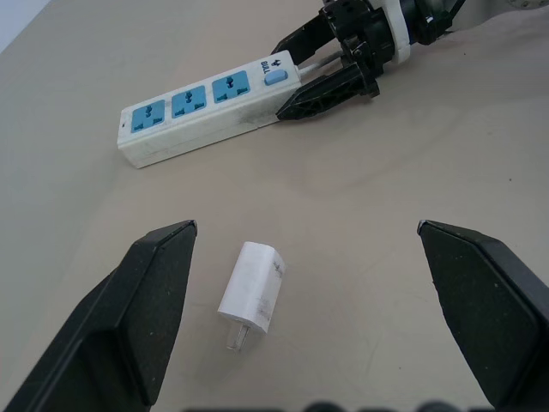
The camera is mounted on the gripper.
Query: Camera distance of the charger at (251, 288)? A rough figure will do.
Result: 0.19 metres
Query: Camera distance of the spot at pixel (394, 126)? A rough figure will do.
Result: 0.27 metres
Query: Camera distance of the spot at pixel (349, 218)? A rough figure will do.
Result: 0.24 metres
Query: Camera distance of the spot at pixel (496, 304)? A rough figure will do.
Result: 0.07 metres
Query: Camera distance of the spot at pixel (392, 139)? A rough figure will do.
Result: 0.26 metres
